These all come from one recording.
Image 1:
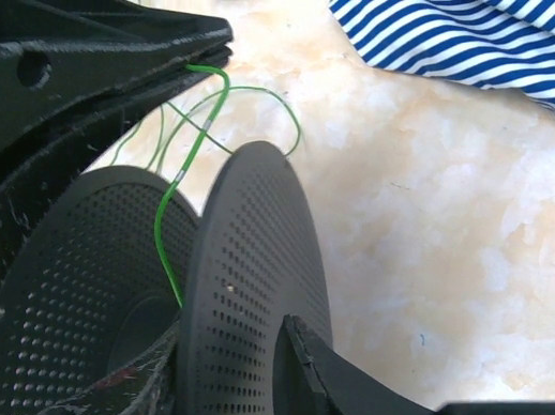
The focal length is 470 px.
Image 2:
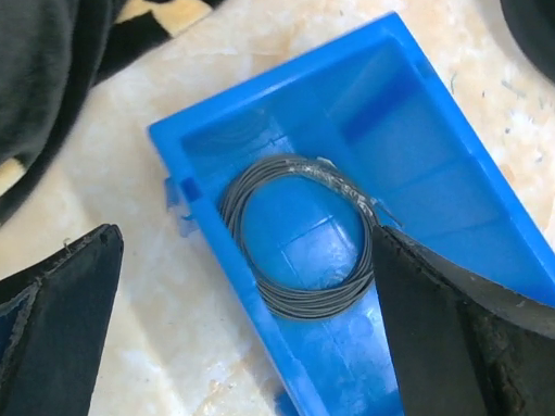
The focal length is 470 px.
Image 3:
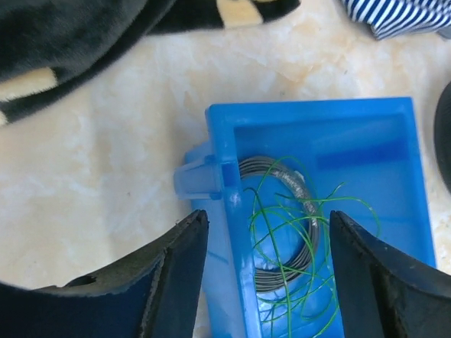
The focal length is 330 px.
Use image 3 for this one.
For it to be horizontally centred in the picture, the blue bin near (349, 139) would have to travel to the left.
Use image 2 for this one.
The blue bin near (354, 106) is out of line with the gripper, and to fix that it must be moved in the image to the left.
